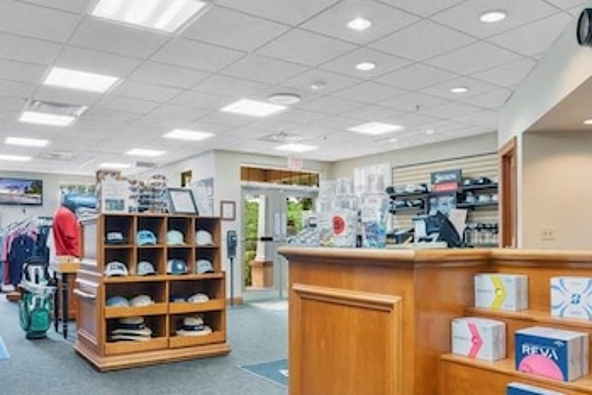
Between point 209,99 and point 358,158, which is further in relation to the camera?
point 358,158

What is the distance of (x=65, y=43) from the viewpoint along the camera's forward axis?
475 centimetres

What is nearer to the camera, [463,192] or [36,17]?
[36,17]

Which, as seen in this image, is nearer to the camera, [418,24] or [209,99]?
[418,24]

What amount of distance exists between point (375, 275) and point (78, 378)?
3.53 metres

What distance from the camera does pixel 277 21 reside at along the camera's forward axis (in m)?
4.27

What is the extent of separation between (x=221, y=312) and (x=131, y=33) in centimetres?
301

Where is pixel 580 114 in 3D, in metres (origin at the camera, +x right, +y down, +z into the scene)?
(2.74, -0.80, 5.14)

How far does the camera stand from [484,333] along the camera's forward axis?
2367 mm

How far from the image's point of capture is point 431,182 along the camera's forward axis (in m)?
9.60

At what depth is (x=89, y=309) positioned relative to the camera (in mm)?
5790

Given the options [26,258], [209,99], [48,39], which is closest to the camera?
[48,39]

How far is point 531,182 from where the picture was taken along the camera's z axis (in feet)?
19.5

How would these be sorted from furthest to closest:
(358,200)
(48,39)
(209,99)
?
(209,99), (48,39), (358,200)

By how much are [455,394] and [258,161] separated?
8922mm

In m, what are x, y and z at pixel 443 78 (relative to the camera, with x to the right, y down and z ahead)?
(1.59, -1.27, 5.81)

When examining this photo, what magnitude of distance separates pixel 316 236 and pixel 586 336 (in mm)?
1563

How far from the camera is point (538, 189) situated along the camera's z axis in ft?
19.5

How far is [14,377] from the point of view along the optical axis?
4.99 meters

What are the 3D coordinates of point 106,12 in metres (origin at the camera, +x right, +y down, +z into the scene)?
(-1.41, -1.37, 4.14)

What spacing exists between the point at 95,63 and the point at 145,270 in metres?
2.10

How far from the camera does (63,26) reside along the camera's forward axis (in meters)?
4.38

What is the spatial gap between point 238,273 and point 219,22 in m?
6.76
